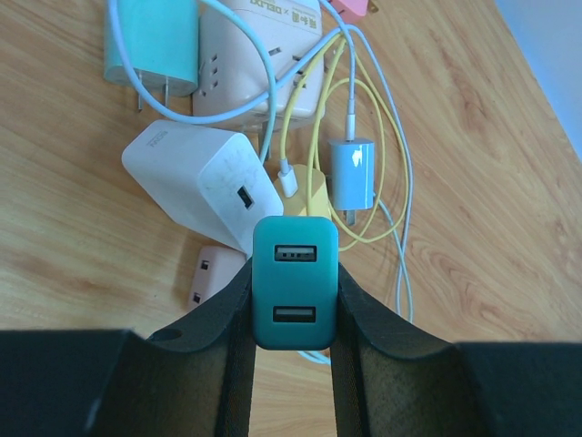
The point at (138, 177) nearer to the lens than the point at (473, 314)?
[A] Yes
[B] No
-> [A]
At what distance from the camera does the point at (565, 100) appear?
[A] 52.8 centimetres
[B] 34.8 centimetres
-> [A]
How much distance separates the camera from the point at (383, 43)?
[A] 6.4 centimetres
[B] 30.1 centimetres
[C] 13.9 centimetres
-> [B]
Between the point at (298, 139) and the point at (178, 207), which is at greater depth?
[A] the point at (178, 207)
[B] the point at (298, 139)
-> [B]
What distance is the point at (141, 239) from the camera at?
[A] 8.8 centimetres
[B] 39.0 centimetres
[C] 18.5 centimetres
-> [C]
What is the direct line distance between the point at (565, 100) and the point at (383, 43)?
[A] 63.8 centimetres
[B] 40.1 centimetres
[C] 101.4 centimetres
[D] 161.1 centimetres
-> [B]
